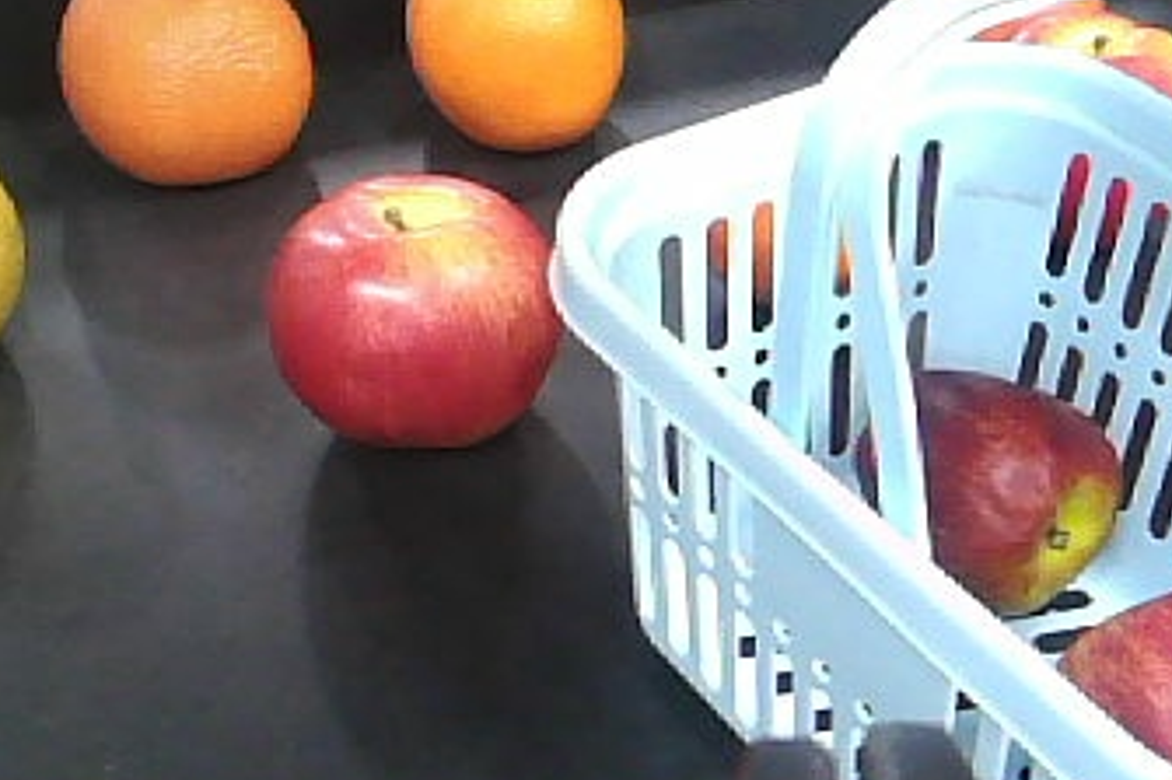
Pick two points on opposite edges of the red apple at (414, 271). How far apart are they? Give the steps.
Physical size: about 9.1 cm
Endpoints: (414, 176), (414, 445)
Size in pixels = 445 - 176 = 269 px
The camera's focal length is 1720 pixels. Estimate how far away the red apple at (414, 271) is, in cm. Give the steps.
Distance from the camera = focal length * physical size / size in pixels = 1720 * 9.1 / 269 = 58.2 cm
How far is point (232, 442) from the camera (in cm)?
59.0
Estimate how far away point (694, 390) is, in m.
0.401
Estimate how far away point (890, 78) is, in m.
0.332
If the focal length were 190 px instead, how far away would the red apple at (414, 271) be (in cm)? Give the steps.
Distance from the camera = focal length * physical size / size in pixels = 190 * 9.1 / 269 = 6.4 cm
